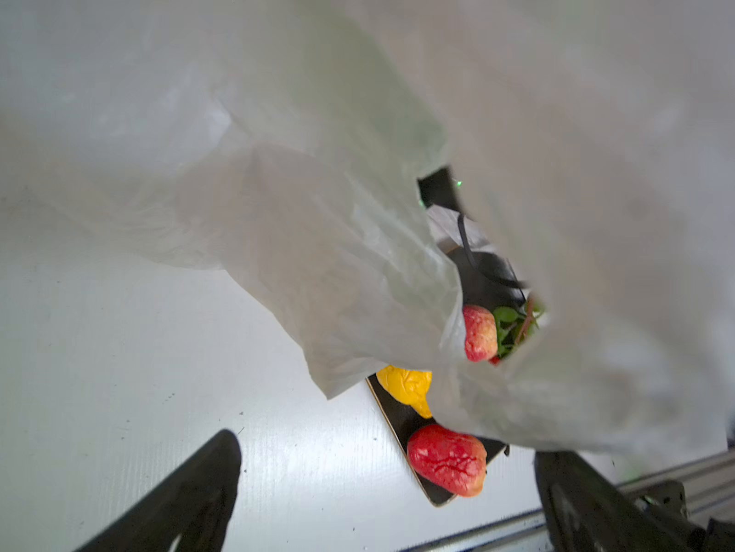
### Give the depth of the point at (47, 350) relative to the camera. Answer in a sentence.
The range from the camera to the point at (47, 350) is 9.2 inches.

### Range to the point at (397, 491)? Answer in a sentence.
The distance between the lens and the point at (397, 491) is 11.7 inches.

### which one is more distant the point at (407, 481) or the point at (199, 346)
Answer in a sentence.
Of the pair the point at (407, 481) and the point at (199, 346), the one farther out is the point at (407, 481).

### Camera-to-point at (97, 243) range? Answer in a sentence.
The point at (97, 243) lies at roughly 9.8 inches from the camera.

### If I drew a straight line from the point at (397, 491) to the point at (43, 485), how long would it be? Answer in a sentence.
The segment joining the point at (397, 491) and the point at (43, 485) has a length of 10.6 inches.

